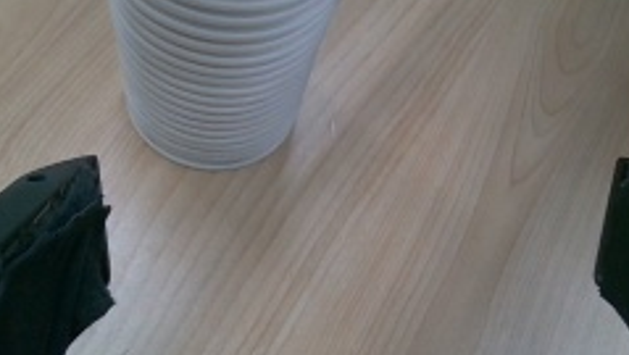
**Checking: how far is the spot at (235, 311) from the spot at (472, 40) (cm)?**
Around 17.8 cm, point to point.

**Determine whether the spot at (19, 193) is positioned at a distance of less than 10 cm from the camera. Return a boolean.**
True

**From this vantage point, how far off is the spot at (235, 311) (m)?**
Depth: 0.205 m.

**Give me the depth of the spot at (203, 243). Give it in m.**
The depth is 0.213 m.

